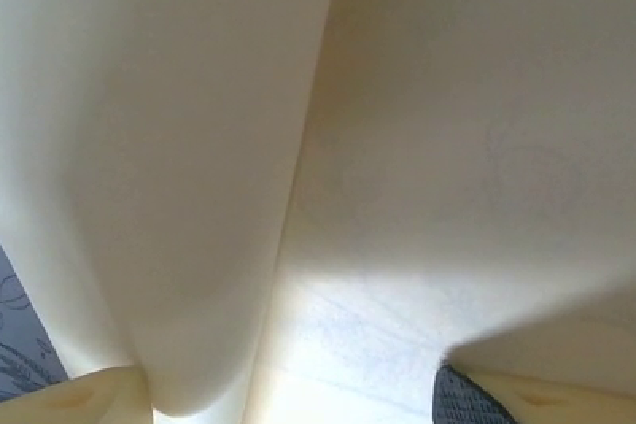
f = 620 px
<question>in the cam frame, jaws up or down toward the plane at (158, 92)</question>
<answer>up</answer>
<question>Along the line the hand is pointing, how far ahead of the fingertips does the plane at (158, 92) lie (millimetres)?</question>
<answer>about 11 mm</answer>
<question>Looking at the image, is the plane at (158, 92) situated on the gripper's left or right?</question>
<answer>left</answer>
